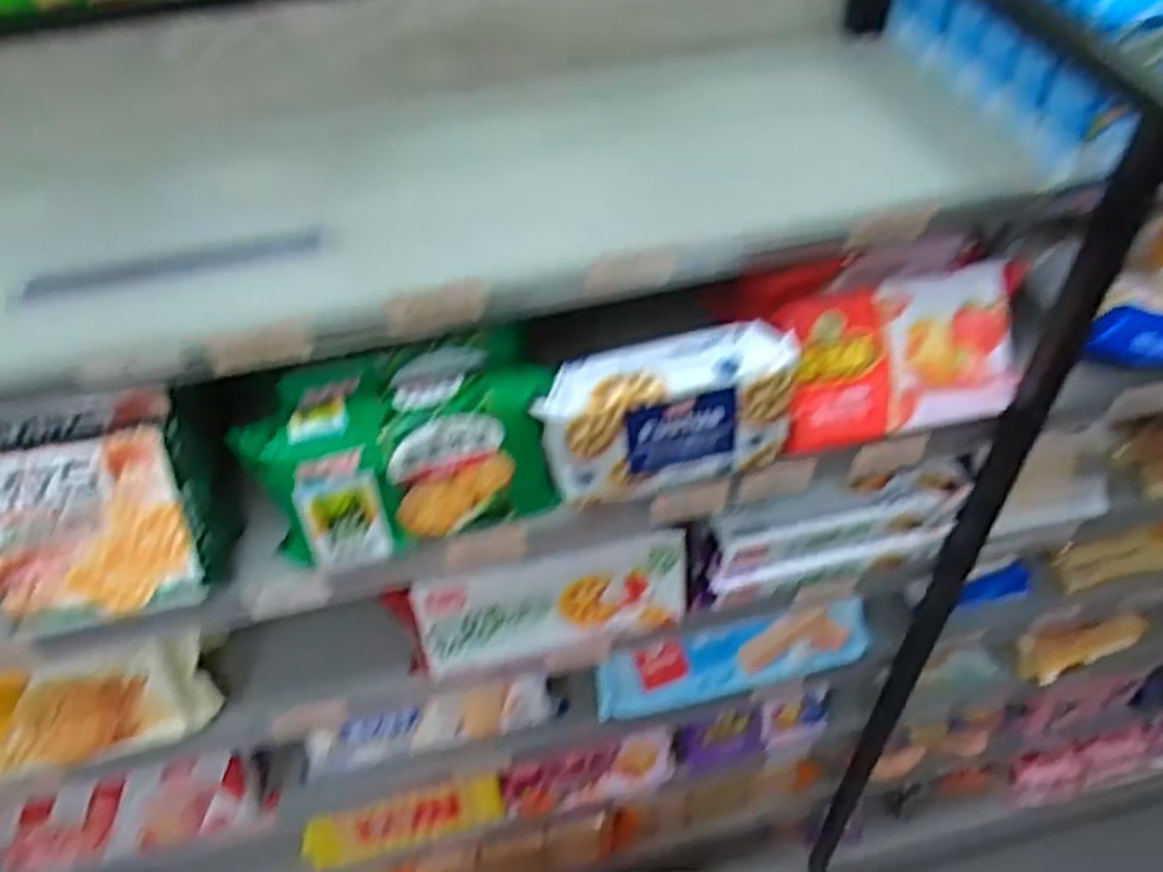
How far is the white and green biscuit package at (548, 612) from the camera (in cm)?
74.0
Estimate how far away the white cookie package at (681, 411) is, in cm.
61.4
